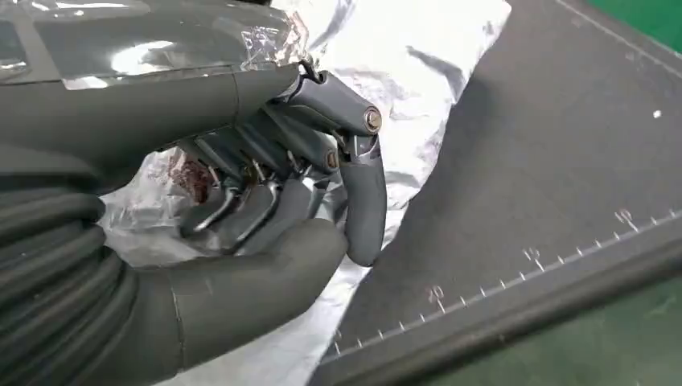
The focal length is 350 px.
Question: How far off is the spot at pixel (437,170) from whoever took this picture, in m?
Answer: 0.196 metres

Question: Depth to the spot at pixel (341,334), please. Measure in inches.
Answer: 5.9 inches

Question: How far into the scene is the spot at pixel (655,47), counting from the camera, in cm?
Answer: 22.3 centimetres

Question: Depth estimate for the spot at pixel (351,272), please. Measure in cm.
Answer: 15.4 centimetres

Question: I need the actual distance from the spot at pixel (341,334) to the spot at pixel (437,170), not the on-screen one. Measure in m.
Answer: 0.103 metres

